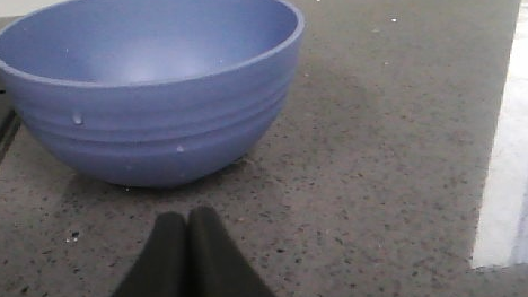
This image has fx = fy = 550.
Where is the lighter blue bowl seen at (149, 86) left-right relative to the gripper fingers, and how far? Give it in centimetres. Digits only. Positive means left. Answer: 1.4
The lighter blue bowl — how far ahead of the fingertips along the approach axis? Give it in centimetres. Digits only. Answer: 9.2
